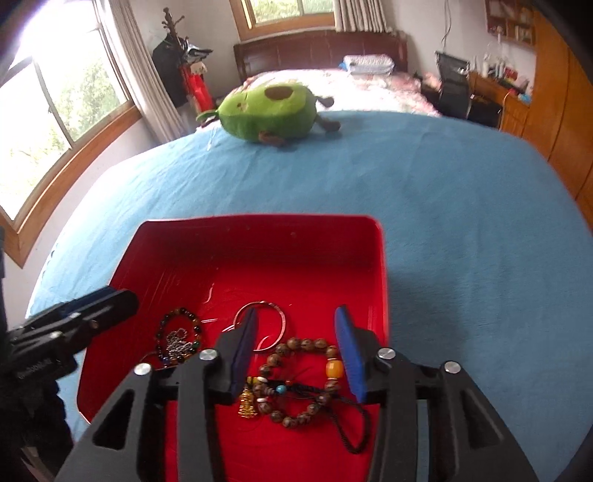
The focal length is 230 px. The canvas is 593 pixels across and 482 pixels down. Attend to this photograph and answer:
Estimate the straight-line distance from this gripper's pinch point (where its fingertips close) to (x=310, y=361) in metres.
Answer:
0.069

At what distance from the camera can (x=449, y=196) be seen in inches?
9.53

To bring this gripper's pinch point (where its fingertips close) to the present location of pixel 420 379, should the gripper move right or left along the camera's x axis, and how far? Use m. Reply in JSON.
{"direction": "right", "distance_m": 0.044}

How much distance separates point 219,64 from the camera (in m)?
1.731

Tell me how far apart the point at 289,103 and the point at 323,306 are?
320 mm

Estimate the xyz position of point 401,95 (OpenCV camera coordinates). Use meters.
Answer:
(0.805, -1.202, 1.289)

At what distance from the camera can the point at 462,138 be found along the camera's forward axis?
31.8cm

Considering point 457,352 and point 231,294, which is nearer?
point 457,352

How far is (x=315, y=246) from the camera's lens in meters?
0.198

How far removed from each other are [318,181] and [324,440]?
11.37 inches

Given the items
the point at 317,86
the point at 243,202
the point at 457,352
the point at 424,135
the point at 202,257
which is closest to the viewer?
the point at 457,352

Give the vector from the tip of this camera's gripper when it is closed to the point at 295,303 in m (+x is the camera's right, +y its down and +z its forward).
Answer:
(-0.001, 0.010, 0.076)

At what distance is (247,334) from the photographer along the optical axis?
0.094 meters

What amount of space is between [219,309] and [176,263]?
92 millimetres

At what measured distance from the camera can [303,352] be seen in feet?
0.580

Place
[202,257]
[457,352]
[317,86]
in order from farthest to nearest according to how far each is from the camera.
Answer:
[317,86] > [202,257] > [457,352]

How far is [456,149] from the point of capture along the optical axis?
0.977 ft

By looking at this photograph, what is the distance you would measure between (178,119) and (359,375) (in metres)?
2.208

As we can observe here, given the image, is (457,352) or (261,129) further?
(261,129)

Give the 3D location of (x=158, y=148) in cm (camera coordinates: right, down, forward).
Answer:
(-41.7, -31.7, 54.7)

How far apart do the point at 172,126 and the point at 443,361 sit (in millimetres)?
2165

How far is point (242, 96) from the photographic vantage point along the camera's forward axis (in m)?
0.329

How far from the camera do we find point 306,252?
0.680 ft

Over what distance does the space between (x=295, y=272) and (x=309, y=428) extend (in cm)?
14.5

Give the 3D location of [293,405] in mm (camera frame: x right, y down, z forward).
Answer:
(-2, 121, 152)

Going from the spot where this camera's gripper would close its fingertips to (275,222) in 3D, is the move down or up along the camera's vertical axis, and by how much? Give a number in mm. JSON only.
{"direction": "up", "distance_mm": 62}

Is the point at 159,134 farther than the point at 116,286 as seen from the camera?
Yes
